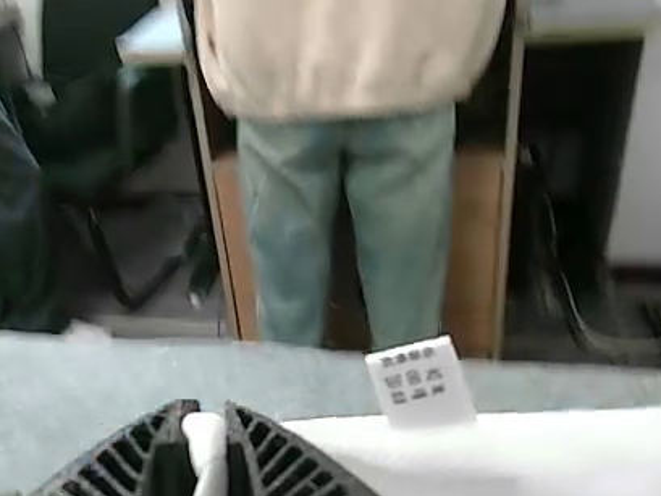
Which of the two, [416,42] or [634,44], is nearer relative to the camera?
[416,42]

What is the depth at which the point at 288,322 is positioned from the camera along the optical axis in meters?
1.283

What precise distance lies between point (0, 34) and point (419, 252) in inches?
57.84

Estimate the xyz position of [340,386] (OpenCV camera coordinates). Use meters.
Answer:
(0.008, 0.118, 0.622)

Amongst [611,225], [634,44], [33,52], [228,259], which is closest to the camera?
[228,259]

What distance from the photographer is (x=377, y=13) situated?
3.251ft

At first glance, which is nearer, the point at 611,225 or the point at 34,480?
the point at 34,480

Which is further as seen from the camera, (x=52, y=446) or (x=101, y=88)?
(x=101, y=88)

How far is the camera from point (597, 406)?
0.597 meters

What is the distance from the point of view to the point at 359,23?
1001 mm

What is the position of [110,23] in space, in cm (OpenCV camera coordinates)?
(-60.9, -62.4, 202.2)

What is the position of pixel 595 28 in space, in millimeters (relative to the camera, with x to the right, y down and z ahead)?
(481, -401, 1449)

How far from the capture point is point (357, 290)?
4.529 feet

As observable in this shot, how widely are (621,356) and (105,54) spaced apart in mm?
1542

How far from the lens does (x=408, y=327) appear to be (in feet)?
4.204

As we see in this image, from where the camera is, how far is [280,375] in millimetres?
635

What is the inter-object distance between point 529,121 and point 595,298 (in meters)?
0.485

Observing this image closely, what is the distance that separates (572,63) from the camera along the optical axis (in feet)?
5.674

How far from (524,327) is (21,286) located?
1.233 metres

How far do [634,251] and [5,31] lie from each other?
1.775 meters

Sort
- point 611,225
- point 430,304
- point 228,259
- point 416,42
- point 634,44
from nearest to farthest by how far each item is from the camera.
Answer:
point 416,42 < point 430,304 < point 228,259 < point 634,44 < point 611,225

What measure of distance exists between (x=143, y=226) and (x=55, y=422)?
170.9cm

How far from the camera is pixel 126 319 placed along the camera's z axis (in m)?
1.913
